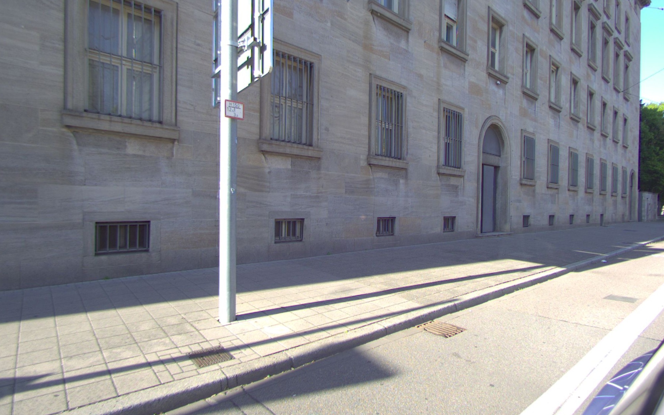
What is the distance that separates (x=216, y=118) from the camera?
6882 mm

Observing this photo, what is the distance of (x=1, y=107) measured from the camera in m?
5.02

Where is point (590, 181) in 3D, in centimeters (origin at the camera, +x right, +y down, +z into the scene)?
(1649, -160, 2282)

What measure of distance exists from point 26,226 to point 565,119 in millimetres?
23253

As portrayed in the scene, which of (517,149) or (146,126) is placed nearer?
(146,126)

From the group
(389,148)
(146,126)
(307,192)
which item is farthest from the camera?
(389,148)

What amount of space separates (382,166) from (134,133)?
631cm

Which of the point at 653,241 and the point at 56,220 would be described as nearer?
the point at 56,220

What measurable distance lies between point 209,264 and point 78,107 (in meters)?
3.32

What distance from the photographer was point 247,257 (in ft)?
24.5

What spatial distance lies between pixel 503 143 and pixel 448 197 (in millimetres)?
5181

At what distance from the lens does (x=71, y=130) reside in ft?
18.1

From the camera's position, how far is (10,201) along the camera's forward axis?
5081 millimetres

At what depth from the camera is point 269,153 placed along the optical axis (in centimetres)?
780

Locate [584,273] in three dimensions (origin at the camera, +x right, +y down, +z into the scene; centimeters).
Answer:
(582, 146, 825)

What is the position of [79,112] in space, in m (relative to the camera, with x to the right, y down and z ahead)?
(-3.88, -1.40, 5.48)

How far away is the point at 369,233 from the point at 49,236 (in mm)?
6975

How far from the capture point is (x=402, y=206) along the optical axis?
1076 centimetres

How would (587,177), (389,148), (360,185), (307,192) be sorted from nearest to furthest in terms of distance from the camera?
(307,192)
(360,185)
(389,148)
(587,177)

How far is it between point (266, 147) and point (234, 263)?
7.93 ft

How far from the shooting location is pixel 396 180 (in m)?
10.6

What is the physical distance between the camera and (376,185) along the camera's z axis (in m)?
10.0
